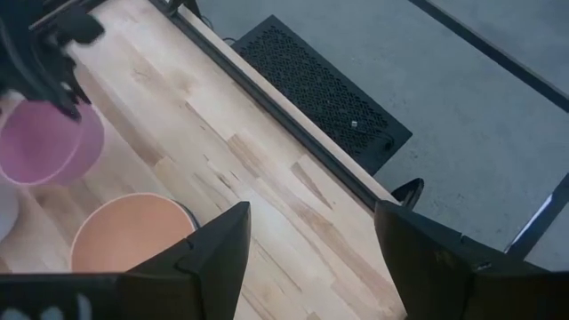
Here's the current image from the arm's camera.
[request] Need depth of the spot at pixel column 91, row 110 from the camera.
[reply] approx. 0.44 meters
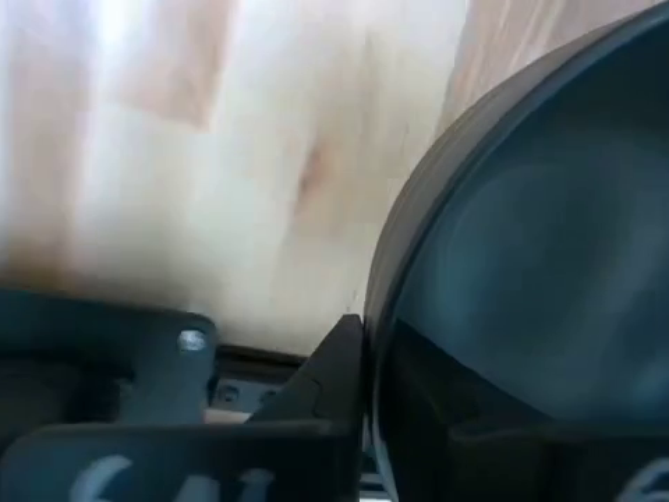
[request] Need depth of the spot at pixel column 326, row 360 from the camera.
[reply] approx. 0.08 meters
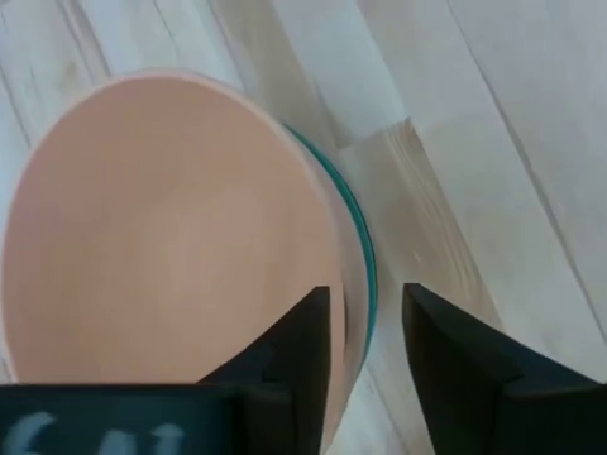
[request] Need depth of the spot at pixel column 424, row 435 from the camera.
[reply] approx. 0.22 meters
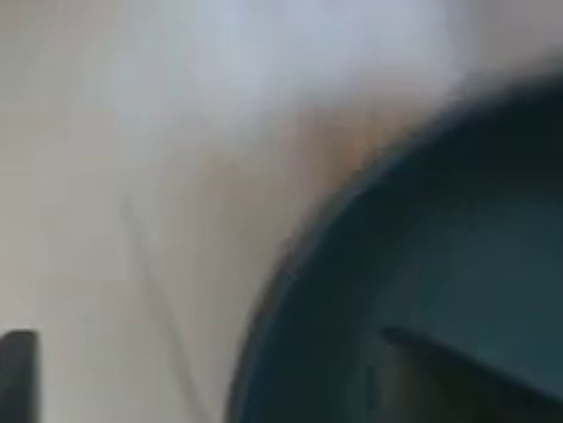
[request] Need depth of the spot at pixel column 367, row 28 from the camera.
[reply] approx. 0.23 meters
